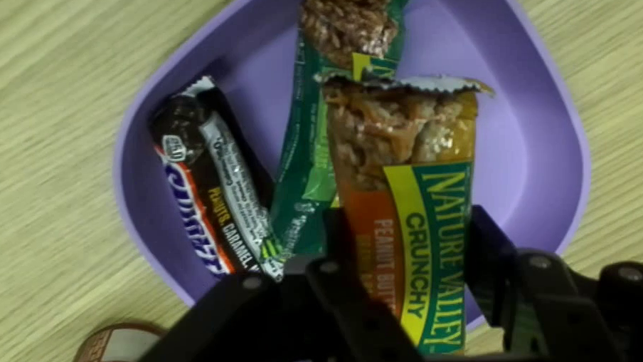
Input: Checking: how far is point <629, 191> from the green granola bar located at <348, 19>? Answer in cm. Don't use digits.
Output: eighteen centimetres
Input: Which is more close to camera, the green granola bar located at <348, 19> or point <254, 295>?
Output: point <254, 295>
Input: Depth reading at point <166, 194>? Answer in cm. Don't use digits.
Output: twenty-three centimetres
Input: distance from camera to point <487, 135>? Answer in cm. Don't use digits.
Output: twenty-five centimetres
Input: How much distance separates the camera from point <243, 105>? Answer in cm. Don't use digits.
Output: twenty-three centimetres
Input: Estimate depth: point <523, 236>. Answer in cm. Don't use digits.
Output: twenty-six centimetres
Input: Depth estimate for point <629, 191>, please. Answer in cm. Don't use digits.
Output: twenty-seven centimetres
